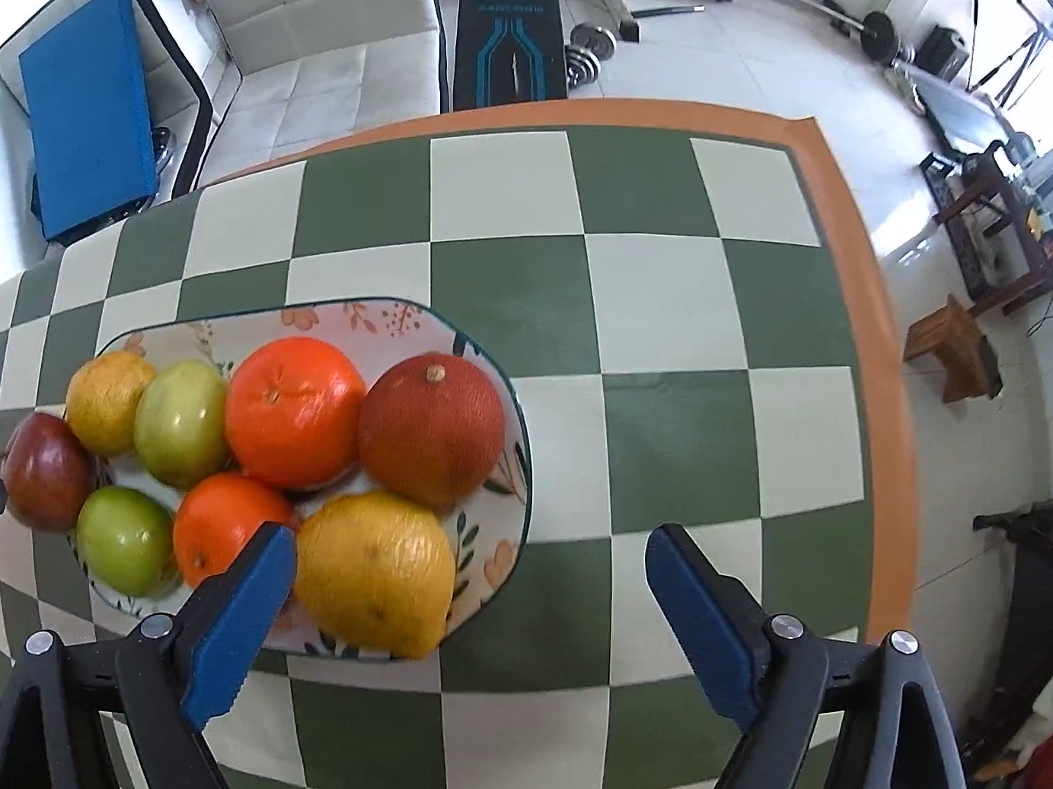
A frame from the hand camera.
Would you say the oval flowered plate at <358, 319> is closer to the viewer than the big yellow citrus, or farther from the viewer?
farther
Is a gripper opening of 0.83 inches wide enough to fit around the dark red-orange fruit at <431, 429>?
No.
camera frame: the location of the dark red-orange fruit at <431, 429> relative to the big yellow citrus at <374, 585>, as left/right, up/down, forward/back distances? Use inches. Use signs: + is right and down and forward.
(+0.7, -2.0, +0.6)
